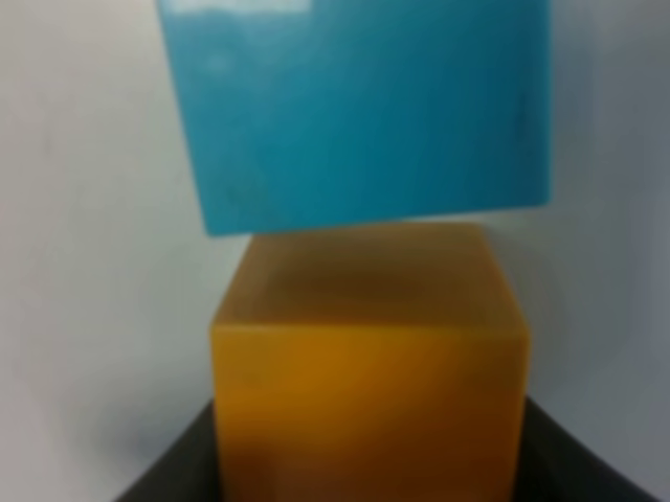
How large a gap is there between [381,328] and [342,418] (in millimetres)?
14

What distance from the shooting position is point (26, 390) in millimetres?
127

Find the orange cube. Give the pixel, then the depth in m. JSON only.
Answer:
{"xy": [366, 366], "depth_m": 0.081}

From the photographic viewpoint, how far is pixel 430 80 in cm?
6.9

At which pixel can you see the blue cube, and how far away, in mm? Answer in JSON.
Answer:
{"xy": [356, 105], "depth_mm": 70}

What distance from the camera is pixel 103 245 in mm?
114

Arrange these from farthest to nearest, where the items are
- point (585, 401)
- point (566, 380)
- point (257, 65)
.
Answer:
point (566, 380) → point (585, 401) → point (257, 65)

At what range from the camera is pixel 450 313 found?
0.082m

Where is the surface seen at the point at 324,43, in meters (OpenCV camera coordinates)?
(-0.001, -0.022, 0.067)

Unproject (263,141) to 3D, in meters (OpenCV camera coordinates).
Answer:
(-0.008, -0.012, 0.072)

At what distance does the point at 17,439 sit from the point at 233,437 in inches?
2.74

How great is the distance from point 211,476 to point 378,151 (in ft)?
0.174

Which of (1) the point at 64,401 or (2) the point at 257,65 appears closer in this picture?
(2) the point at 257,65

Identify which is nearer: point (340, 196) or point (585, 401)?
point (340, 196)

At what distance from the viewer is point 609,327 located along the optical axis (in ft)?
0.389

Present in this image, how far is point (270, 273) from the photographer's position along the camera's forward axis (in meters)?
0.092

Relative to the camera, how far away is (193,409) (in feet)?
0.424

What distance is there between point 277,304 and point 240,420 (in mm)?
17

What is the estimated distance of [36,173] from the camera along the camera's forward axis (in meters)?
0.109
